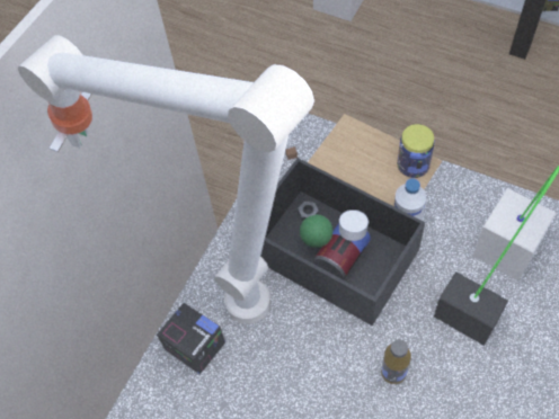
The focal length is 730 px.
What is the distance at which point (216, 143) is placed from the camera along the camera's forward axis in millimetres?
2844

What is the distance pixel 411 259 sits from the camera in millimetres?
1493

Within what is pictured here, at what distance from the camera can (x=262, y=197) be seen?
1007 millimetres

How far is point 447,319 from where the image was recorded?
1412 mm

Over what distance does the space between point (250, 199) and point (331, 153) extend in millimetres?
679

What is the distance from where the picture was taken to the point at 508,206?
142.1cm

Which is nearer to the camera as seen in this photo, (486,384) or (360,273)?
(486,384)

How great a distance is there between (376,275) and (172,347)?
434mm

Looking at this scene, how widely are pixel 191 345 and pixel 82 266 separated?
539mm

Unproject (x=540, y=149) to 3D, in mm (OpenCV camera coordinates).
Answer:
(1005, -233, 2744)

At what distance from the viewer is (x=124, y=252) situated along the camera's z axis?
1.964 meters

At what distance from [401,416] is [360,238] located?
1.148ft

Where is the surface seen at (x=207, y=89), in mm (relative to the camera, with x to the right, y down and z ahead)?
(-85, -144, 882)

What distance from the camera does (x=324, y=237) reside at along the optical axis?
1439 mm

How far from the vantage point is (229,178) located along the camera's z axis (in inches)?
108.53
